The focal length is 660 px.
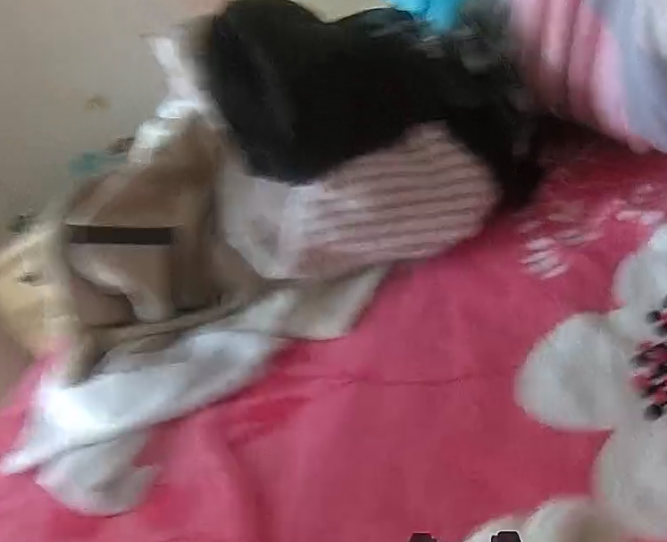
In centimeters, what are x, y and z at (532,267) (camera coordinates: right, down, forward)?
(13.3, -0.4, 43.7)

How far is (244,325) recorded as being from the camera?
1.771ft

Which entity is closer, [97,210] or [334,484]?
[334,484]

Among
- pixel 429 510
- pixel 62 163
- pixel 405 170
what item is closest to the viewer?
pixel 429 510

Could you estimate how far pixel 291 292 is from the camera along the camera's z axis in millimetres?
544

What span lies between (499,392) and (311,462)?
0.12 metres

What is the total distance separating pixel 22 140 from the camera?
5.655 feet

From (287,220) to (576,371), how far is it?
257 mm

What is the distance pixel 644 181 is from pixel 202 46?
0.38m

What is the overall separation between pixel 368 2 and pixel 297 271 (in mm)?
829

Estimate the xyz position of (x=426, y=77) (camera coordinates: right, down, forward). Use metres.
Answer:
(0.063, -0.144, 0.478)

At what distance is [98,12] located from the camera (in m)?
1.46

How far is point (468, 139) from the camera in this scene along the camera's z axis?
1.568ft

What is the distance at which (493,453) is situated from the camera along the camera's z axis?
0.32 meters

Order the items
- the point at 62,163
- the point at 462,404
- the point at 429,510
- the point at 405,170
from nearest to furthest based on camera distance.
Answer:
1. the point at 429,510
2. the point at 462,404
3. the point at 405,170
4. the point at 62,163

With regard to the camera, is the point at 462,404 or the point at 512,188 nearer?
the point at 462,404

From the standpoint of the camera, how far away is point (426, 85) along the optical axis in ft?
1.56

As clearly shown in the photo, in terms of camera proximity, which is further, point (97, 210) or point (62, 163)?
point (62, 163)

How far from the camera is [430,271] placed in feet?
1.63

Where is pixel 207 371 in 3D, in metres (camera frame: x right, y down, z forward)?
(-0.100, 0.076, 0.519)

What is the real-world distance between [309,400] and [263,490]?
7.6 centimetres

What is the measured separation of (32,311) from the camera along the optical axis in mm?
1483

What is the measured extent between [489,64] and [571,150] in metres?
0.11
